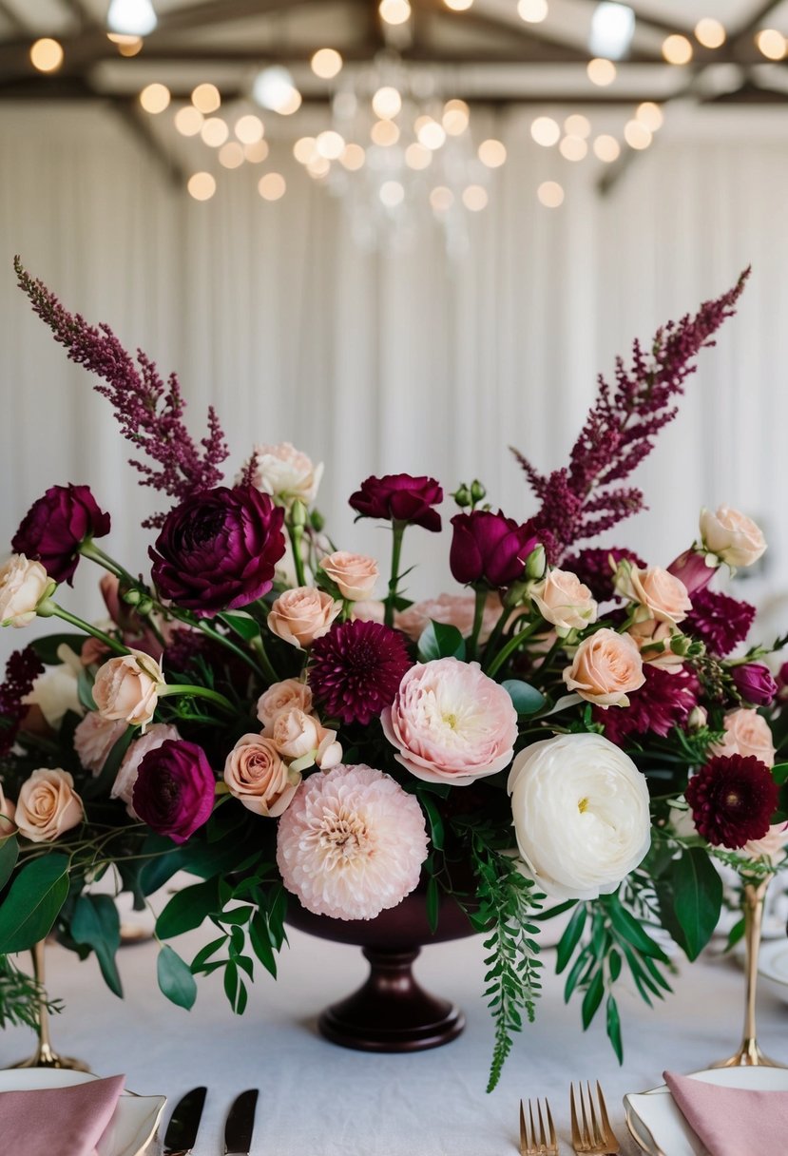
Prompt: How far is the dark wood footed vase at (x=389, y=977) from where the picture was taken?
Response: 109.2 centimeters

Prompt: I'd like the distance from the camera to the burgundy astilbe spike at (x=624, y=428).
Response: 104.8 centimeters

Prompt: Which of the white ranunculus at (x=579, y=814) and the gold candlestick holder at (x=751, y=974) is the camera farther from?
Response: the gold candlestick holder

Prompt: Report the depth value at the point at (x=295, y=802).
Response: 93.2 centimeters

Prompt: Guess how far the point at (x=127, y=702) is from the lens.
Response: 91.7 centimeters

Prompt: How distant is the dark wood footed vase at (x=389, y=977) from the burgundy astilbe spike at (x=624, y=428)?
Response: 39.3 centimeters

Prompt: How far from the camera would you say the point at (x=504, y=900) is?
Response: 93.3 centimeters

Prompt: Measure the white ranunculus at (x=579, y=814) to the gold candlestick holder at (x=751, y=974), straight line.
Response: 23.3 centimeters

